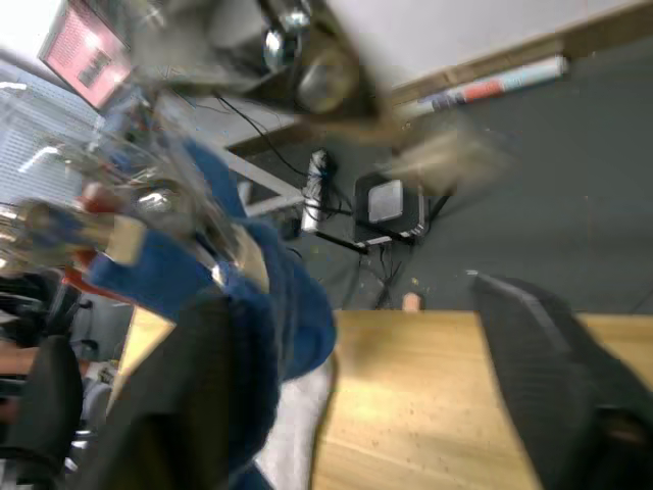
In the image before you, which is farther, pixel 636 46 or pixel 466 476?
pixel 636 46

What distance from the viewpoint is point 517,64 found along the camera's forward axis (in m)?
1.008

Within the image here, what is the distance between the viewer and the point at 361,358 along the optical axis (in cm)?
32.2

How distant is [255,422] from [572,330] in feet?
0.211

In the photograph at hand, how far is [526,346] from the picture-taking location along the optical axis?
78 millimetres

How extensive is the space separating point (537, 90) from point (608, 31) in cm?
17.6

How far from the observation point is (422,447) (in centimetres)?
27.1

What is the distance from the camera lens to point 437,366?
28.2 centimetres

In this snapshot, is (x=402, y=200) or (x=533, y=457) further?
(x=402, y=200)

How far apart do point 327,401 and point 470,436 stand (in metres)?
0.118

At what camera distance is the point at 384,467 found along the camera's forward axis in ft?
0.931

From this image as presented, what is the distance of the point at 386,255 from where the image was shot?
1.137 meters

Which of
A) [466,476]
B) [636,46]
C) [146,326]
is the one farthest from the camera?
[636,46]

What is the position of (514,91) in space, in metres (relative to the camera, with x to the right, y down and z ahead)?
(0.486, -0.401, 1.037)

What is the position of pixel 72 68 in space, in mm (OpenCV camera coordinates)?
(-777, -535, 1198)

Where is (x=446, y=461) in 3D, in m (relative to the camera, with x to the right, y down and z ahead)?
(0.076, 0.141, 0.259)

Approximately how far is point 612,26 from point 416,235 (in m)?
0.631

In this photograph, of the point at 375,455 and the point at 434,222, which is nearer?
the point at 375,455

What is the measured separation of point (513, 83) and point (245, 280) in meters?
1.134

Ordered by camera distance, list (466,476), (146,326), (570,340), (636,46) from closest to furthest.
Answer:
(570,340) < (466,476) < (146,326) < (636,46)

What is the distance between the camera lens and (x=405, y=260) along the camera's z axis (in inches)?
42.87

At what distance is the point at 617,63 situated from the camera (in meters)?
0.900

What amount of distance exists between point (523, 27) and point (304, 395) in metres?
0.974
